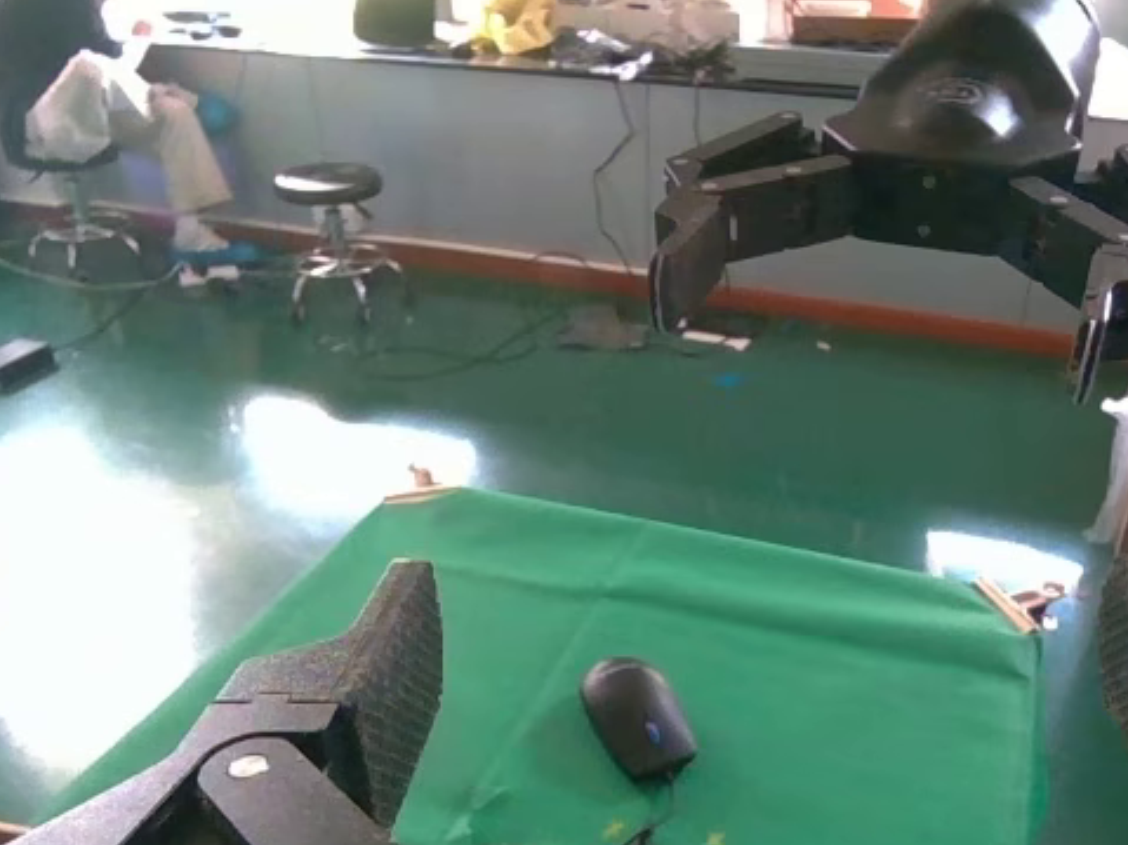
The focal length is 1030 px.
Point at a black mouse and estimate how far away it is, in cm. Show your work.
Location: (634, 709)
Edges: (599, 737), (677, 698)
Size in pixels = √((677 − 599)² + (737 − 698)²) = 87 px
Real size ≈ 5.9 cm
Distance = focal length × real size / size in pixels = 1030 × 5.9 / 87 = 69.9 cm
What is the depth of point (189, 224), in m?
3.448
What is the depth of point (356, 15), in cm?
309.7
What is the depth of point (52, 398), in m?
2.626
